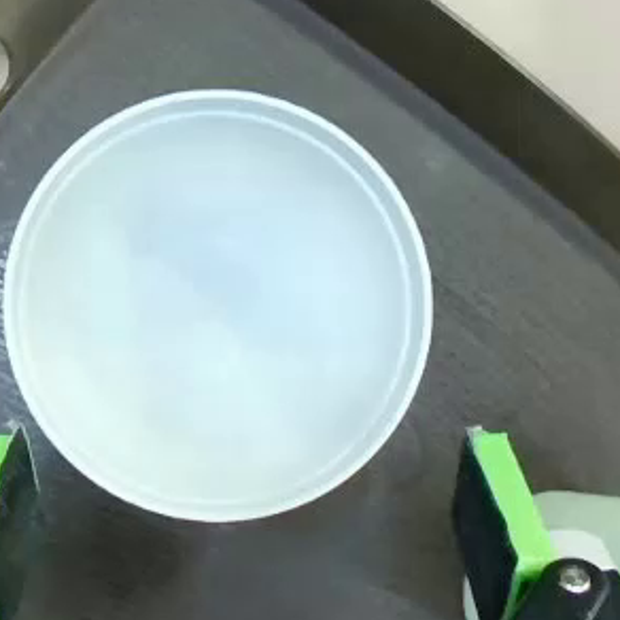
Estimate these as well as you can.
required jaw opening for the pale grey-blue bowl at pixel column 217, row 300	0.114 m
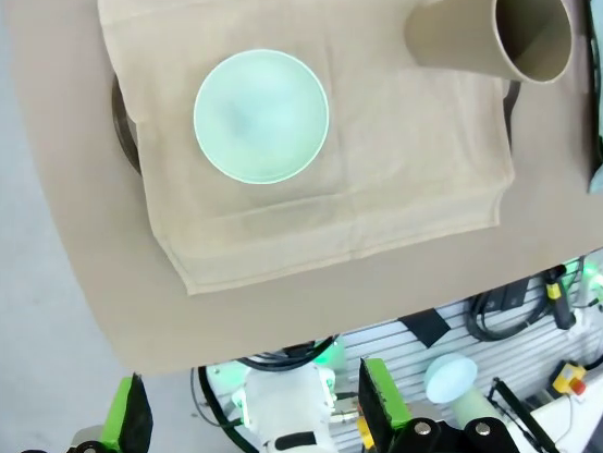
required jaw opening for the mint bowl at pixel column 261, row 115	0.116 m
